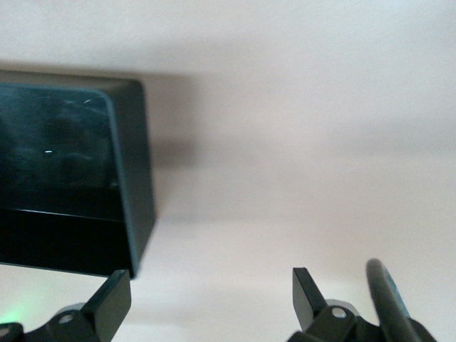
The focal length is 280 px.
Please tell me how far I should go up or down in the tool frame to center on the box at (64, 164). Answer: up by 4.6 cm
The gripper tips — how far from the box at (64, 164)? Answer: roughly 30.1 cm
